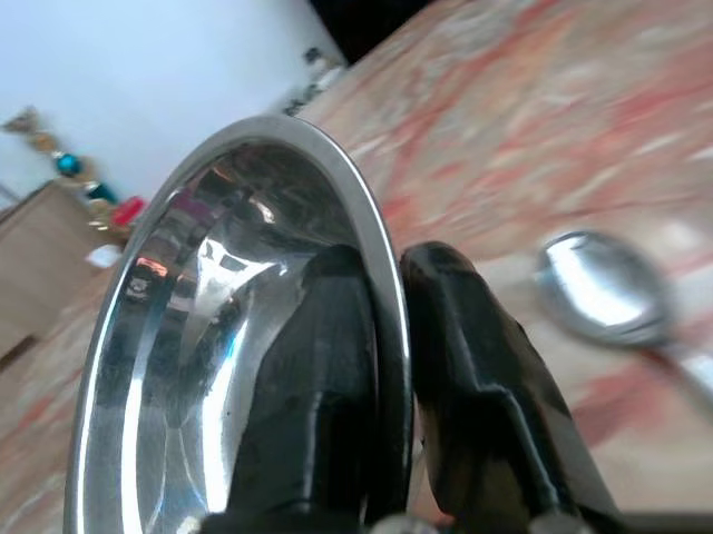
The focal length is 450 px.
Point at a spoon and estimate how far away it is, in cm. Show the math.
Location: (607, 292)
Edges: (618, 345), (657, 271)
Size in the image = √((657 − 618)² + (345 − 271)²) = 84 px
Real size ≈ 3.1 cm
Depth = focal length × real size / size in the image = 450 × 3.1 / 84 = 16.6 cm
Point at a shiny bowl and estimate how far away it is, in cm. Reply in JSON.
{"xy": [224, 313], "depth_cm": 16.9}
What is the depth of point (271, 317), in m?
0.159
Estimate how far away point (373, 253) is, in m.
0.079
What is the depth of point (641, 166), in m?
0.230
